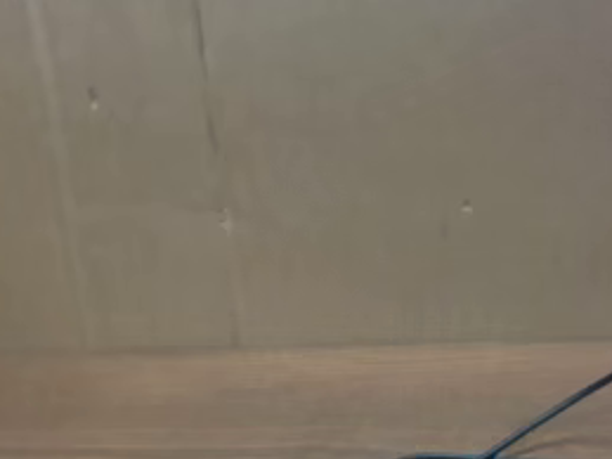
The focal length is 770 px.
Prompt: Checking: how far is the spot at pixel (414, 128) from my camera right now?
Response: Looks like 23.7 in.

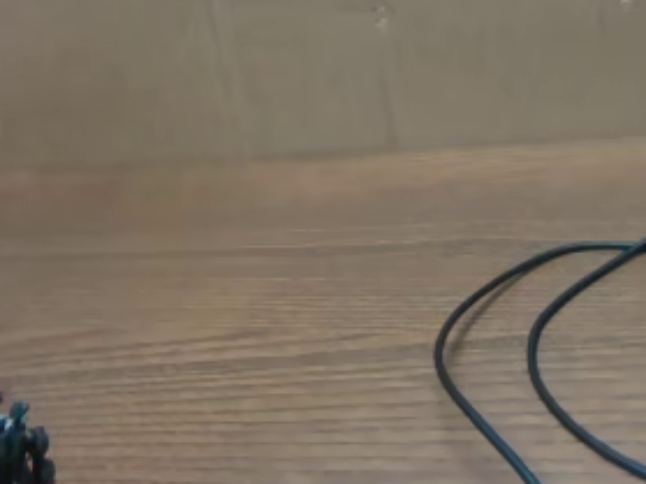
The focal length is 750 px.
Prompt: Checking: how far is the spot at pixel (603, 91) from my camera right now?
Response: Looks like 22.7 in.

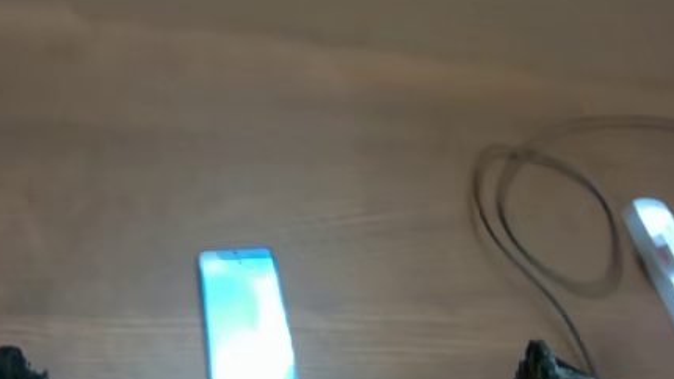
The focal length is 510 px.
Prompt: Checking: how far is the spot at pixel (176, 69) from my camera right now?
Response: Looks like 23.0 in.

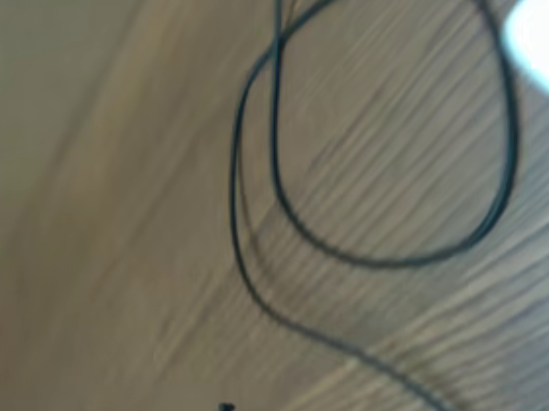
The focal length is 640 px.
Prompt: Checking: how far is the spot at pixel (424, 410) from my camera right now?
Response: Looks like 14.1 in.

